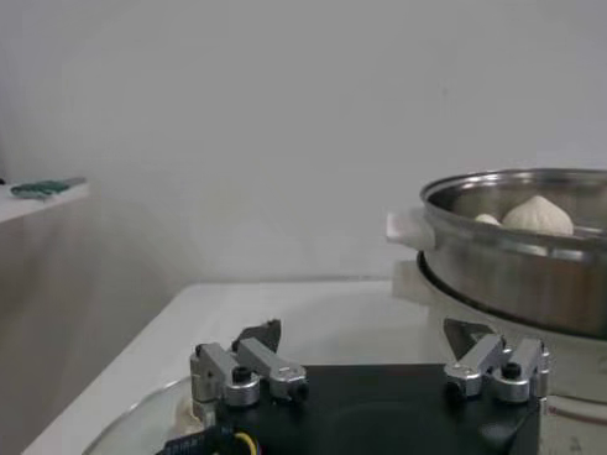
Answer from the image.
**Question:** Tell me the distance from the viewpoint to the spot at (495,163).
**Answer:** About 64.9 centimeters.

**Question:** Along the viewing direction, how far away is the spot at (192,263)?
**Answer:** About 79.3 centimeters.

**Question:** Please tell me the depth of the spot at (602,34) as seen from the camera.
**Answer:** About 57.0 centimeters.

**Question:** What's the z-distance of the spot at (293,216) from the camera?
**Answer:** About 73.5 centimeters.

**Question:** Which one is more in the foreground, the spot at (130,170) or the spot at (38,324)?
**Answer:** The spot at (130,170).

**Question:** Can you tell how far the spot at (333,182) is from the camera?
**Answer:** About 70.5 centimeters.

